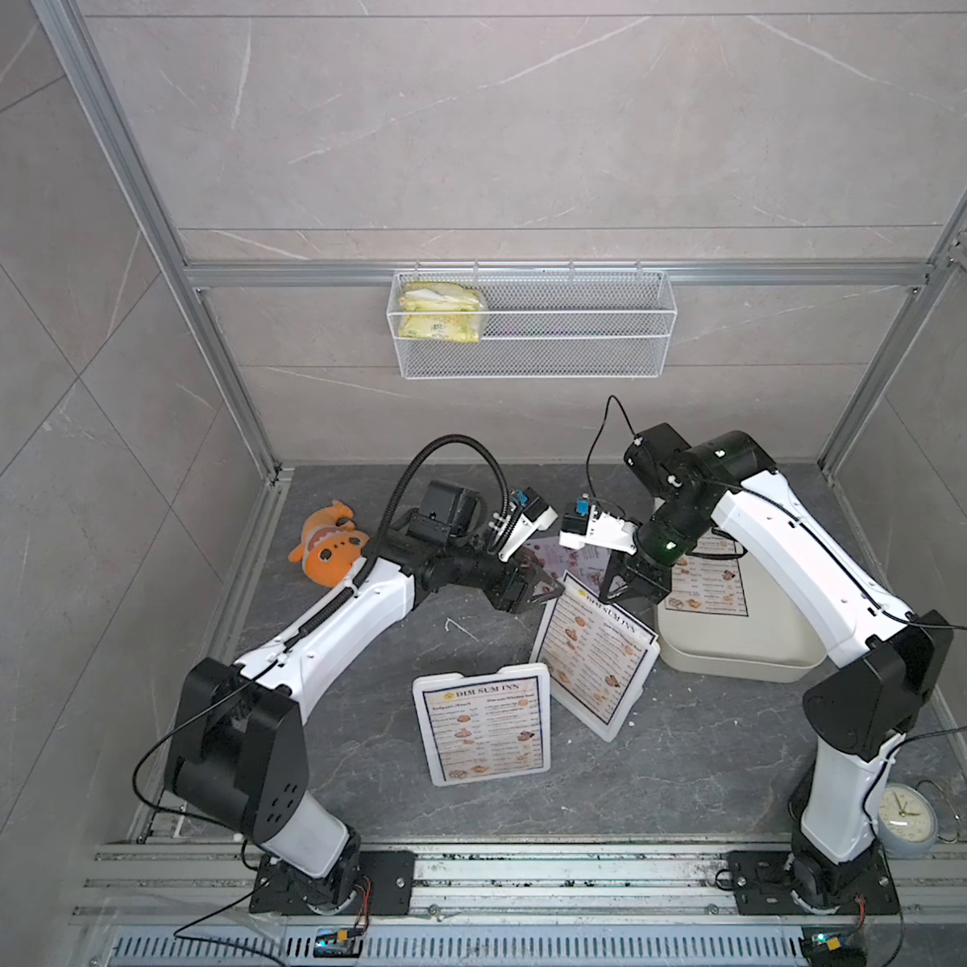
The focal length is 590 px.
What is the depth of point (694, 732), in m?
0.880
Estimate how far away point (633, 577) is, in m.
0.663
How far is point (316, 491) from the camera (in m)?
1.194
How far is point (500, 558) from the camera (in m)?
0.733
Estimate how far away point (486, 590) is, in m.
0.748
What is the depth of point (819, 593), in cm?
50.3
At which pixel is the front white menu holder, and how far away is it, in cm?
(483, 727), 76.8 cm
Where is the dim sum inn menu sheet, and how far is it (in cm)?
(493, 728), 76.9 cm
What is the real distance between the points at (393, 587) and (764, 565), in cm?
35.7
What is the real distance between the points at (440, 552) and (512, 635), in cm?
40.6
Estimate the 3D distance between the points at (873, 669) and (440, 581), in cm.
41.0
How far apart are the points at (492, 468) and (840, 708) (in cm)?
43.1
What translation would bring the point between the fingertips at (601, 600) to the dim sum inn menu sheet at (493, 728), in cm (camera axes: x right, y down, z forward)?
-14.0, 16.8, 0.8
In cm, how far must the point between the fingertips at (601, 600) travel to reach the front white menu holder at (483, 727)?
22.6
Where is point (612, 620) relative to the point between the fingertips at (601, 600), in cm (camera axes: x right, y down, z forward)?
1.4, 2.6, 0.3
